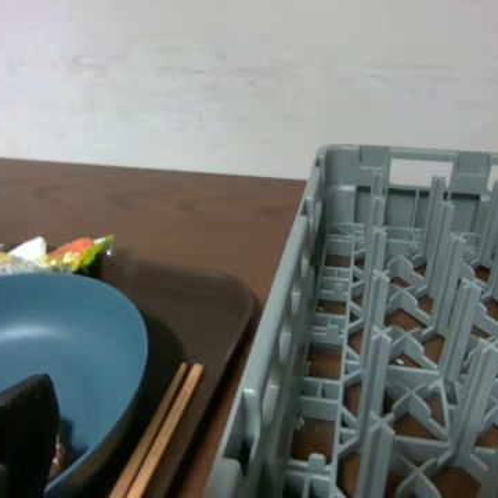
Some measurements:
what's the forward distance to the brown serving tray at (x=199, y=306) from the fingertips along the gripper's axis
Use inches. 10.0 in
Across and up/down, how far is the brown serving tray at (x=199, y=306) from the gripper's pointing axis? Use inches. left: 3.1 in, down: 5.3 in
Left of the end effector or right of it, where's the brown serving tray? left
